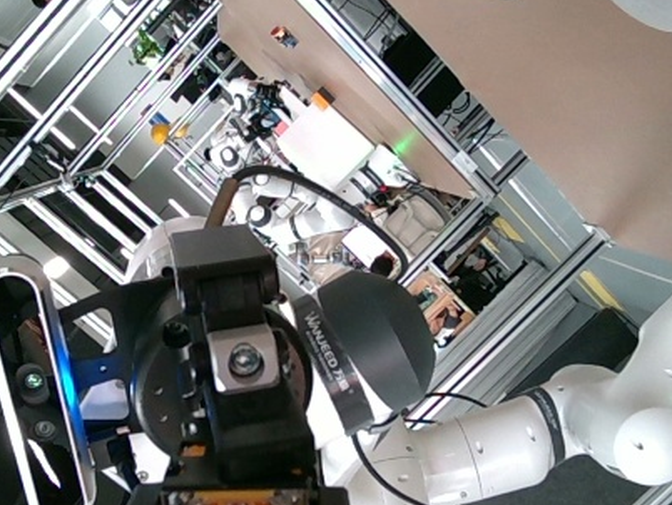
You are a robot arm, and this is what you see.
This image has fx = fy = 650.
Question: Relative to the camera, is the surface at x=467, y=169 nearer than the surface at x=621, y=71?
Answer: no

Question: From where this photo was taken, how far away is the surface at x=475, y=198? [cm]
Answer: 230.6 centimetres

Question: Quick one: how much further out is the surface at x=577, y=126 than the surface at x=420, y=465? [cm]
Answer: 34.1 centimetres

Question: What depth does the camera see the surface at x=417, y=340 at? [cm]
Answer: 34.8 centimetres

Question: Say the depth of the surface at x=132, y=351. [cm]
Answer: 24.6 centimetres

Question: Can you estimate how far the surface at x=467, y=169 is from the surface at x=132, y=351? [cm]
Answer: 203.1 centimetres

